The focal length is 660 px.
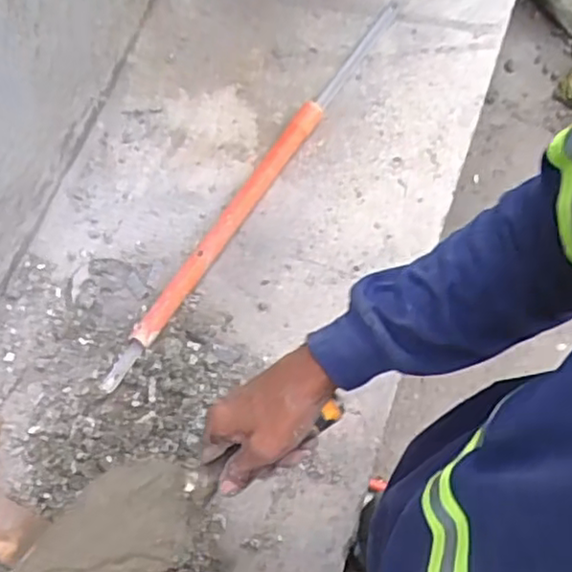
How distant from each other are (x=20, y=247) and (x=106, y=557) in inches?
15.21

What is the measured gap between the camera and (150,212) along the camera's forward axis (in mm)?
832

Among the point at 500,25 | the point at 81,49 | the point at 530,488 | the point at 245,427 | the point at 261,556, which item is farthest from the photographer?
the point at 500,25

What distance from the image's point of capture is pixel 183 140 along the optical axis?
86.0cm

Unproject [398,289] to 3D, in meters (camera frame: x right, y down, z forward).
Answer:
(0.079, 0.005, 0.480)

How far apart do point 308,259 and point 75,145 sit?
0.315 meters

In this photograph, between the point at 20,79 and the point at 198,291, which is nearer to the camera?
the point at 20,79

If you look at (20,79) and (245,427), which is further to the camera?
(20,79)

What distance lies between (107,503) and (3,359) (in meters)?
0.262

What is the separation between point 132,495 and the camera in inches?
22.23

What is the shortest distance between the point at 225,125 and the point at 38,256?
292 millimetres

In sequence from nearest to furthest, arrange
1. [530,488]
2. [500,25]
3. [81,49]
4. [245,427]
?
[530,488], [245,427], [81,49], [500,25]

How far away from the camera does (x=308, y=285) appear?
0.800 m

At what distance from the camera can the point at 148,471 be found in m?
0.571

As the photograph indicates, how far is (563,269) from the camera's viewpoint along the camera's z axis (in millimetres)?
457

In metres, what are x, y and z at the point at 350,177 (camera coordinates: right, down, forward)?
(0.079, -0.131, 0.863)

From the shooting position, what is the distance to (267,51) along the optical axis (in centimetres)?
93.1

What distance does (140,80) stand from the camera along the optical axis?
88.7 cm

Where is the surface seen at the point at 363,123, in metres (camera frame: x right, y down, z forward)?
(0.098, -0.203, 0.894)

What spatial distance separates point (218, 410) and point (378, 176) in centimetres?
45.9

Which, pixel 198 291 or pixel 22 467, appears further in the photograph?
pixel 198 291

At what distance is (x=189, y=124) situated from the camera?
88.4cm

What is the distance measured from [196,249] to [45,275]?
18.0 cm
